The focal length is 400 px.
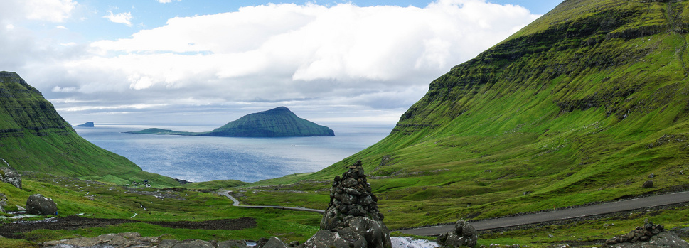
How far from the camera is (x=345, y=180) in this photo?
5142 centimetres

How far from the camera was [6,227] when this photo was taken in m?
38.7

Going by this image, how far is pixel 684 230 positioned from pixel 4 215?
3382 inches

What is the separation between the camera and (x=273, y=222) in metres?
70.0

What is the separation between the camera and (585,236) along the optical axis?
5613 centimetres

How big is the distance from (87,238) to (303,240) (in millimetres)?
25439

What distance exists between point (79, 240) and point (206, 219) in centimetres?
3339

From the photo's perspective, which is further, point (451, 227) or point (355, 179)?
point (451, 227)

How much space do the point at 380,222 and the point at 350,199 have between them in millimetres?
5826

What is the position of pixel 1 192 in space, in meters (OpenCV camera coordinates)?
(-57.41, 11.75, 59.49)

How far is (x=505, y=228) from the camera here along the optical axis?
72787 mm

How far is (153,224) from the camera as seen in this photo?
53425 mm

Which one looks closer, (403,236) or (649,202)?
(403,236)

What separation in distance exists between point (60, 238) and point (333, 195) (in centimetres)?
3082

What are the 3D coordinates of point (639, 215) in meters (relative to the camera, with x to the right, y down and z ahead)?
(45.49, 14.50, 70.70)

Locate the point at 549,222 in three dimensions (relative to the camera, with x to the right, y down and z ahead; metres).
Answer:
(33.88, 16.74, 74.00)

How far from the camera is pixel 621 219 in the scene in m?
69.4

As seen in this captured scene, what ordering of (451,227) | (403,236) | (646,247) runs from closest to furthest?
(646,247), (403,236), (451,227)

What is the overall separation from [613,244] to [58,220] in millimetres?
61708

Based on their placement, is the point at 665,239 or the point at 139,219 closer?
the point at 665,239

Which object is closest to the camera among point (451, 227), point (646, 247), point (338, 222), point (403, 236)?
point (646, 247)

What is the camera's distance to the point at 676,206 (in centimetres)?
7465

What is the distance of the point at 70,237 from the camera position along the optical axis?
37.4 meters
